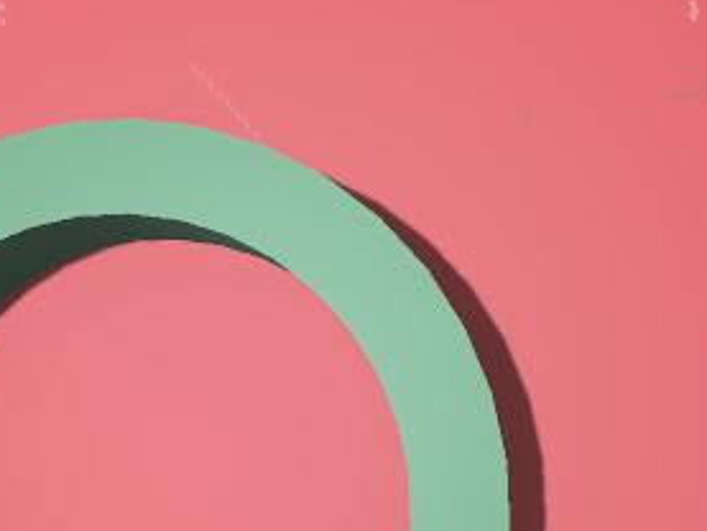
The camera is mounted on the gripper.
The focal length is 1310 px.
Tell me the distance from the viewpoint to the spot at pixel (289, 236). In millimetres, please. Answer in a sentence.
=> Measured from the camera, the spot at pixel (289, 236) is 168 millimetres away.
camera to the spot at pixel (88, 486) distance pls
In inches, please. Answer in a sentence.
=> The camera is separated from the spot at pixel (88, 486) by 7.5 inches.
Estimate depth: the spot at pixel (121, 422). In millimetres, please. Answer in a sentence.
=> In this image, the depth of the spot at pixel (121, 422) is roughly 192 millimetres.
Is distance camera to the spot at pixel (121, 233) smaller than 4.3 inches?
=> no
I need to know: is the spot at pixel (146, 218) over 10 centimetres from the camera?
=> yes
